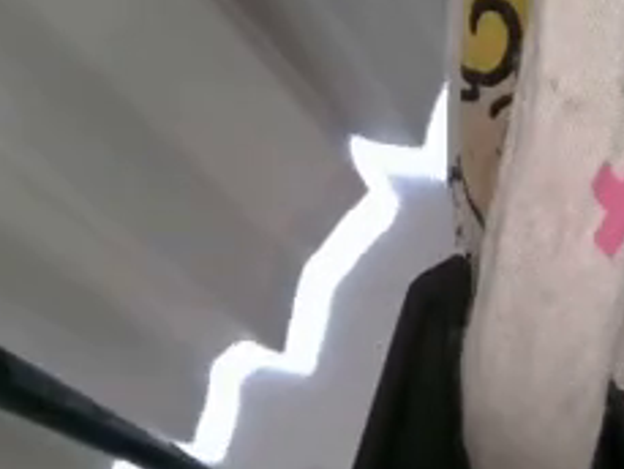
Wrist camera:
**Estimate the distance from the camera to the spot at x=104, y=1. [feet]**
3.4 ft

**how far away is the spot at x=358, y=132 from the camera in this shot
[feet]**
4.4 ft

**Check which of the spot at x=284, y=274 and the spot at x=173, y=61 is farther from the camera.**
the spot at x=284, y=274

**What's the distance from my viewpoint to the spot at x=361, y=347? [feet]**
4.3 ft

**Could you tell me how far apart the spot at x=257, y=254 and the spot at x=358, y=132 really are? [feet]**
0.8 ft

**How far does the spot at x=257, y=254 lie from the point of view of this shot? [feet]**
4.2 ft

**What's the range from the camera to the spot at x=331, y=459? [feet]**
4.1 ft

